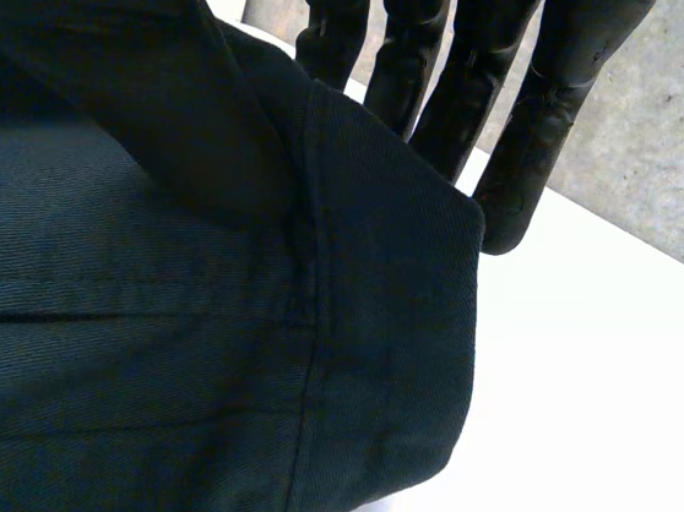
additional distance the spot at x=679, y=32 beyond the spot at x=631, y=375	207 millimeters
